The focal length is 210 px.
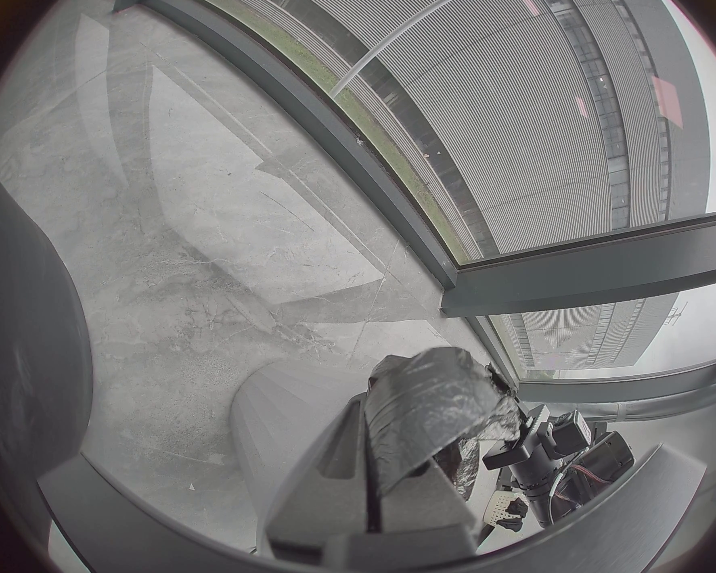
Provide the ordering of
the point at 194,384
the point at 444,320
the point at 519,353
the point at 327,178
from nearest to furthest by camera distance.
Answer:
the point at 194,384, the point at 327,178, the point at 444,320, the point at 519,353

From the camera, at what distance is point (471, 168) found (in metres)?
0.383

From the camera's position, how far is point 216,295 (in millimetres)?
250

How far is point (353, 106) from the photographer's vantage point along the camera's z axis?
1.161 ft

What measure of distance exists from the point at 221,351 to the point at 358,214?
13.28 inches

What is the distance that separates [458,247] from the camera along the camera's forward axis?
1.857 ft

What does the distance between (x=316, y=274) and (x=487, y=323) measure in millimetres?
748

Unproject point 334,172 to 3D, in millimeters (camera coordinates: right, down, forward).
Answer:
(-47, -221, 378)

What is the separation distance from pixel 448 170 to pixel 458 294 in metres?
0.340

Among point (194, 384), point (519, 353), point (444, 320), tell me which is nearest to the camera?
point (194, 384)

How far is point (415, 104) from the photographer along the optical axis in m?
0.316

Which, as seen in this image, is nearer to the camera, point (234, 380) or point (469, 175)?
point (234, 380)

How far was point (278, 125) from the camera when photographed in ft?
0.995

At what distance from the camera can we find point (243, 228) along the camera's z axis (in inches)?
10.40

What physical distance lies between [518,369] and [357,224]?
55.35 inches

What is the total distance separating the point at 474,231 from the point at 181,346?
65.2 cm

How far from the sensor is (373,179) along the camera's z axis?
0.399 m

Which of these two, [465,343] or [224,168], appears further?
[465,343]

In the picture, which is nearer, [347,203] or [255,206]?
[255,206]

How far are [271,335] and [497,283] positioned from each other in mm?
541

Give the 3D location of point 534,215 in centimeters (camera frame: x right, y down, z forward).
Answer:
(44.2, -18.1, 40.9)

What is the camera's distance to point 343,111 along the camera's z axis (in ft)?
1.182

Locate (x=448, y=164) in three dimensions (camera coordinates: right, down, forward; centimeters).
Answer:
(19.7, -27.0, 39.6)
